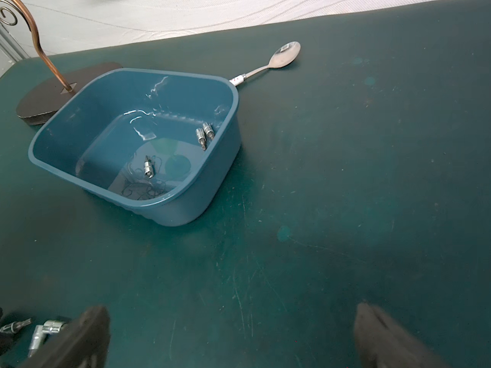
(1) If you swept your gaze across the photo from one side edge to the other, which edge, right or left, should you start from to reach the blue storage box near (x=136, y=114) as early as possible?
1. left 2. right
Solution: 1.
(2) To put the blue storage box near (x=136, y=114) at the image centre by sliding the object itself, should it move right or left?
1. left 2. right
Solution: 2.
